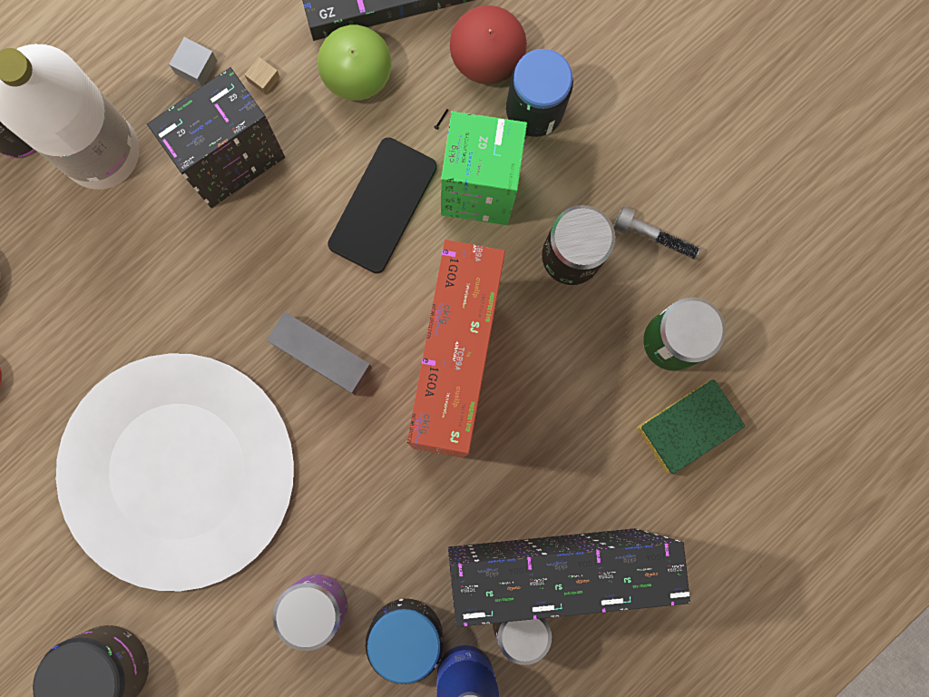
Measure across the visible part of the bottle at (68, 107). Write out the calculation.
Real size ≈ 8.5 cm
Endpoints: (35, 149), (91, 80)
Apparent size = √((91 - 35)² + (149 - 80)²) = 89 px
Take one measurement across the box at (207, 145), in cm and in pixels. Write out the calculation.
Real size ≈ 9.9 cm
Endpoints: (177, 167), (261, 109)
Apparent size = √((261 - 177)² + (167 - 109)²) = 102 px
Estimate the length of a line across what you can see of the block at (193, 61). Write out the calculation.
Real size ≈ 4.0 cm
Endpoints: (184, 78), (201, 46)
Apparent size = √((201 - 184)² + (78 - 46)²) = 36 px
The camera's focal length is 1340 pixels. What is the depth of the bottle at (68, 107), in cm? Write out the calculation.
Depth = focal length × real size / apparent size = 1340 × 8.5 / 89 = 128.0 cm
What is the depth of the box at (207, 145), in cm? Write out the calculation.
Depth = focal length × real size / apparent size = 1340 × 9.9 / 102 = 130.1 cm
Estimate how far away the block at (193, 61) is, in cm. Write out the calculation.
Depth = focal length × real size / apparent size = 1340 × 4.0 / 36 = 148.9 cm
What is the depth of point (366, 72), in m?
1.424
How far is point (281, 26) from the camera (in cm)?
149.6
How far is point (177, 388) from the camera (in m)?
1.447
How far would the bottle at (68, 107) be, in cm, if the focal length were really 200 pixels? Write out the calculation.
Depth = focal length × real size / apparent size = 200 × 8.5 / 89 = 19.1 cm
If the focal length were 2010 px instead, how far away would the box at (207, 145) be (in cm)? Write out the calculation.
Depth = focal length × real size / apparent size = 2010 × 9.9 / 102 = 195.1 cm
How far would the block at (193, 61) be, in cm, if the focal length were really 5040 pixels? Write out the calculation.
Depth = focal length × real size / apparent size = 5040 × 4.0 / 36 = 560.0 cm
